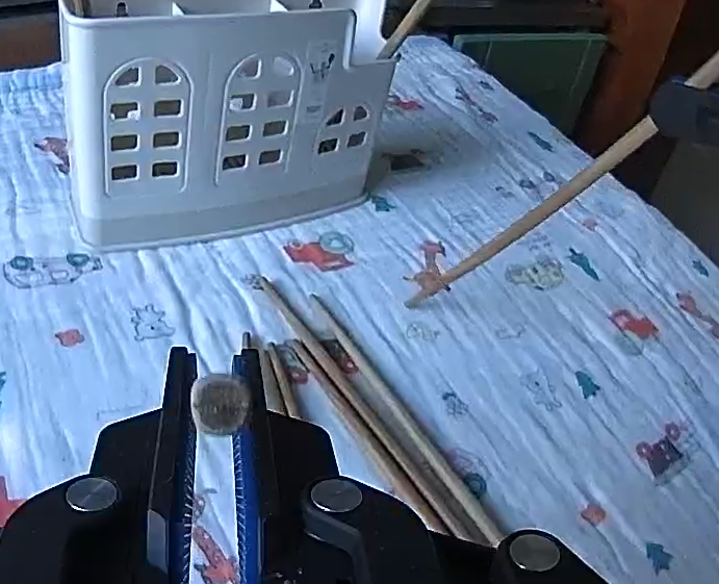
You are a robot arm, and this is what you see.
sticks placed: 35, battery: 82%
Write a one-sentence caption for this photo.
A black gripper holds the end of a wooden stick above a patterned cloth, with more sticks and a plastic container nearby.
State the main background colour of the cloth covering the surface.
White
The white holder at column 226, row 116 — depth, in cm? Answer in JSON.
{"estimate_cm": 31.9}
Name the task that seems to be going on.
Picking up wooden chopsticks or sticks
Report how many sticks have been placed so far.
35 sticks have been placed so far.
